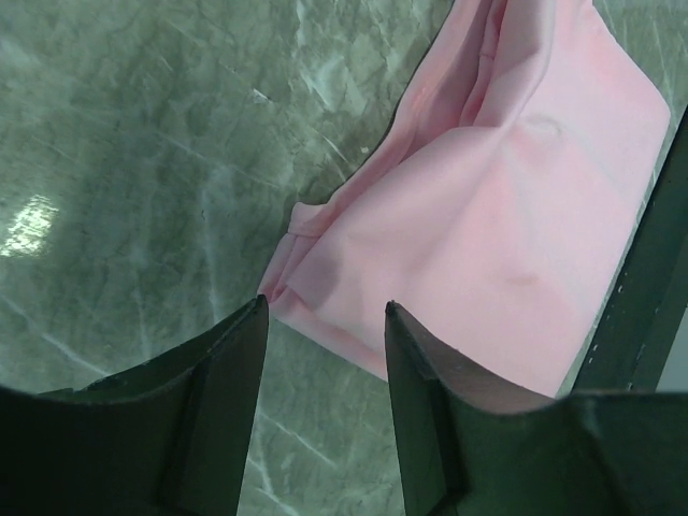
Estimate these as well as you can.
| the pink cloth at column 488, row 215 side relative to gripper (left/right) | Right |
| forward fingertip travel left to the pink cloth at column 488, row 215 | 3 in |
